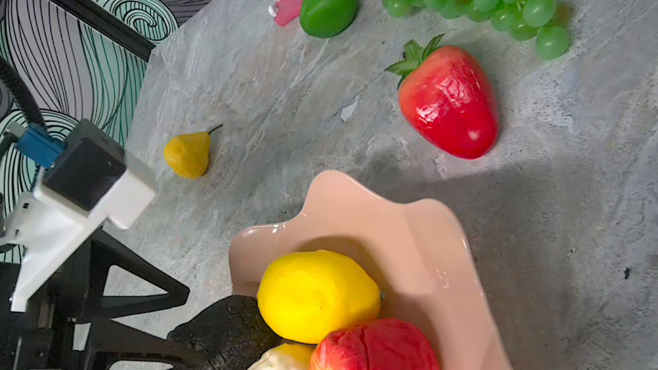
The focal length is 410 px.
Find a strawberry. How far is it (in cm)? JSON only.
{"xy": [445, 90], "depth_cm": 26.5}
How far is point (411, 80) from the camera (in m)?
0.28
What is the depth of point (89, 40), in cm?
80.9
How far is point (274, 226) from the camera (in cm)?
32.3
